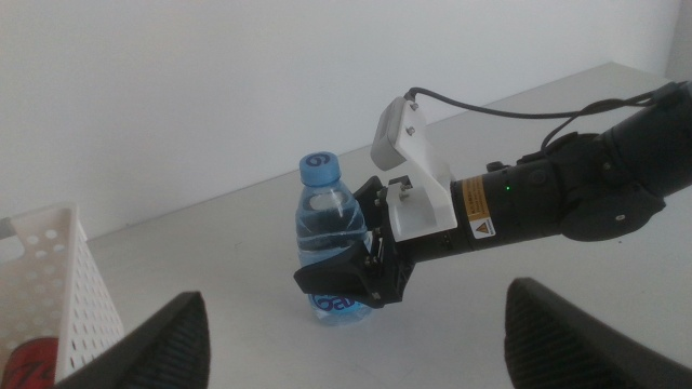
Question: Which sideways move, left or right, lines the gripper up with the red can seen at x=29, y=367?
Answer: Left

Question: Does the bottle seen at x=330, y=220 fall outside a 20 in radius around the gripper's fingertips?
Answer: Nope

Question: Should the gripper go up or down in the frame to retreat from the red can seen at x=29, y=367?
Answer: Up

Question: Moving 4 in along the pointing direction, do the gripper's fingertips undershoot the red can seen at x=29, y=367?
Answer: Yep

